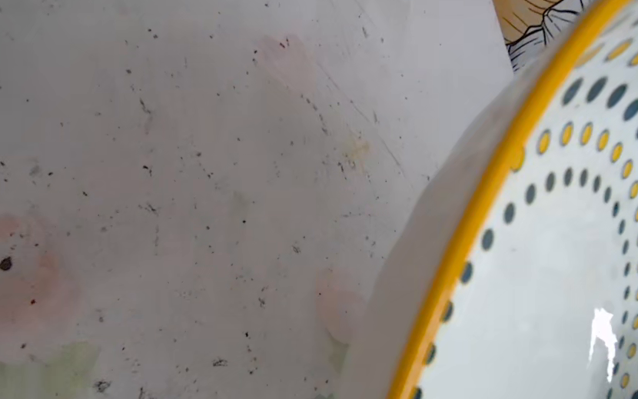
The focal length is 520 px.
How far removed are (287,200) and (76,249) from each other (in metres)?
0.108

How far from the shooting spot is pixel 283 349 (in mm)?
252

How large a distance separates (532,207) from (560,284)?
0.105 ft

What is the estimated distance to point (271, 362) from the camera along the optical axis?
246 millimetres

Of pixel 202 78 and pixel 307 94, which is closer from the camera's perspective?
pixel 202 78

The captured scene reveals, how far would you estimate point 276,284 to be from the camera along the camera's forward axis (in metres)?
0.258

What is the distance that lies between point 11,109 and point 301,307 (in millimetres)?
150

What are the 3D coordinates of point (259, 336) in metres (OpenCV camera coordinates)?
(-0.029, 0.062, 0.244)

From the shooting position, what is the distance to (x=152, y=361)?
0.207 meters

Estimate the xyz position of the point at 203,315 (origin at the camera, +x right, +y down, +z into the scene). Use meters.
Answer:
(-0.052, 0.049, 0.227)

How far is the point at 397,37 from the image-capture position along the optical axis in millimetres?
372

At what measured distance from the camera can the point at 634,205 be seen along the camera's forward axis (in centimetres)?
16.3

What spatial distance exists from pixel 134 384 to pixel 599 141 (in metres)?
0.179

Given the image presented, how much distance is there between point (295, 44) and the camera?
0.302 meters

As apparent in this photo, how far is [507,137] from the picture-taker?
6.8 centimetres

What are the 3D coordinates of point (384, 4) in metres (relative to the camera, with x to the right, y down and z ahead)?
(0.045, -0.125, 0.371)

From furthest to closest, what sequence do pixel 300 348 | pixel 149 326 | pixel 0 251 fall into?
pixel 300 348 > pixel 149 326 > pixel 0 251

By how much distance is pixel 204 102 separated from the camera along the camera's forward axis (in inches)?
9.94

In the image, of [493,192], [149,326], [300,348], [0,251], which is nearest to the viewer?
[493,192]

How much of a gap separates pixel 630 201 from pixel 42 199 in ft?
0.664

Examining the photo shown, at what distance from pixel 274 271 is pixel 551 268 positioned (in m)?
0.148

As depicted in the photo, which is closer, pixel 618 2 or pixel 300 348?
pixel 618 2

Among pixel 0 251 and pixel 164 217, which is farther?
pixel 164 217
